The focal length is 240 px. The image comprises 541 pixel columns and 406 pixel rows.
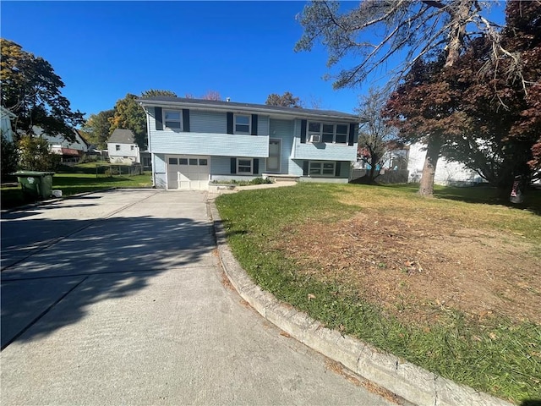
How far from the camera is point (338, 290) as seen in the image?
9.44ft

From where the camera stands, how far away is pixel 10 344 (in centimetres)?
218

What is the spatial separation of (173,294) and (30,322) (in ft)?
4.53

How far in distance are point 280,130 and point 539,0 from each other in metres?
12.8

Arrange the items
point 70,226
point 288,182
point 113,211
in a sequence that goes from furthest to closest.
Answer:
point 288,182 > point 113,211 > point 70,226

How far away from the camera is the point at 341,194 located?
10.9 meters

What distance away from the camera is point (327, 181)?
18.3 m

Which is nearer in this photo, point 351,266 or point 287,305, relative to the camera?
point 287,305

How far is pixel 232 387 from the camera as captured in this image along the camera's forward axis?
1.81m

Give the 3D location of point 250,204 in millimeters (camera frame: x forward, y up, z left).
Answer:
(8594, -45, 711)

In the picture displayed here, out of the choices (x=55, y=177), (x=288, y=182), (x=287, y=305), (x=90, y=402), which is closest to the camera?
(x=90, y=402)

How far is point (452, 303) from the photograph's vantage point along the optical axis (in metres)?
2.63

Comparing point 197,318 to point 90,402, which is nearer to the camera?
point 90,402

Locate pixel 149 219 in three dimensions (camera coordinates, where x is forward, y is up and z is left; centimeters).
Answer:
(706, -48, 357)

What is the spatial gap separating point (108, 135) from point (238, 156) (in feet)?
194

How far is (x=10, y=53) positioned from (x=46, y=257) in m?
30.4

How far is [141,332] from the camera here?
2.38m

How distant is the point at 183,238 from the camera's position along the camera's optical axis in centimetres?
540

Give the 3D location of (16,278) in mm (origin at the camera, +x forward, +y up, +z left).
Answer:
(3408, -1074, 3605)

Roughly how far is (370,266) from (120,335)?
3.20 m

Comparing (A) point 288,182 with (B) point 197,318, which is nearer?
(B) point 197,318

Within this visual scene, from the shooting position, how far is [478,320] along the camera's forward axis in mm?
2361

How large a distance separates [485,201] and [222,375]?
14.7m
